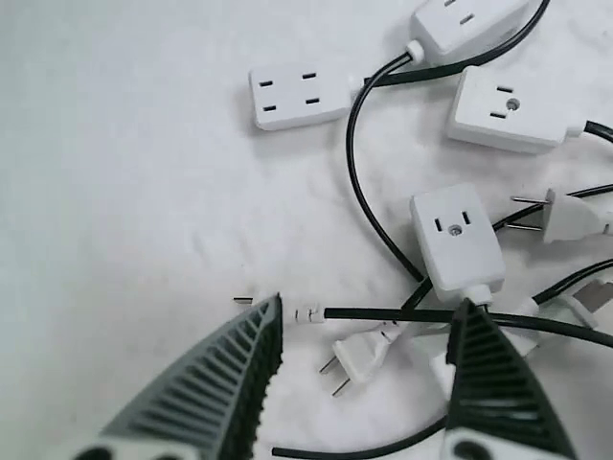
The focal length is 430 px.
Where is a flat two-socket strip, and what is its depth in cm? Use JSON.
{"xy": [297, 96], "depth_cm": 20.1}
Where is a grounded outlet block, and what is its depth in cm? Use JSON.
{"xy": [456, 237], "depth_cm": 17.7}
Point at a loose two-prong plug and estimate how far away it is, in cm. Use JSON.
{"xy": [359, 356], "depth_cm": 19.0}
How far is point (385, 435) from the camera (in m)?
0.200
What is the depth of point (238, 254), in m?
0.211
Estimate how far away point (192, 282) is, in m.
0.216
